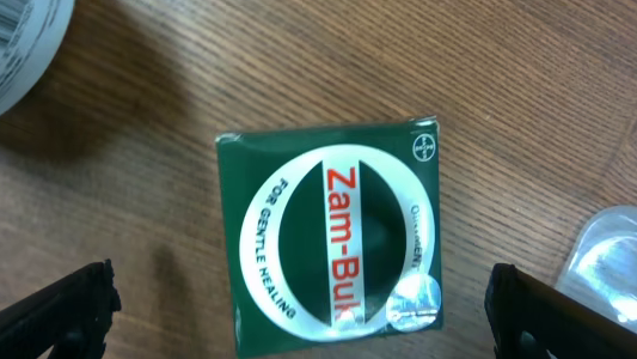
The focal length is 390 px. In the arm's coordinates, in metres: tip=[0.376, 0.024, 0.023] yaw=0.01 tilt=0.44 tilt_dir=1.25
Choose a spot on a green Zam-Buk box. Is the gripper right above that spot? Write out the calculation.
Green Zam-Buk box: pixel (330, 188)
Spot straight below the gripper: (294, 270)
Offset right in the image ≈ 0.009 m
Offset up in the image ≈ 0.022 m
Image right, in the arm's axes = (cos(yaw), sin(yaw)) = (cos(0.01), sin(0.01)) = (1.000, 0.010)
Image up, in the arm's axes = (-sin(yaw), cos(yaw)) = (-0.010, 1.000)
Move = offset right × image right + offset up × image up = 0.009 × (1.000, 0.010) + 0.022 × (-0.010, 1.000) = (0.009, 0.022) m
New position = tip + move = (0.376, 0.024) + (0.009, 0.022) = (0.385, 0.046) m
Length of the move = √(0.009² + 0.022²) = 0.024 m
Lined up (within 0.02 m)? 0.024 ≥ 0.02, so no
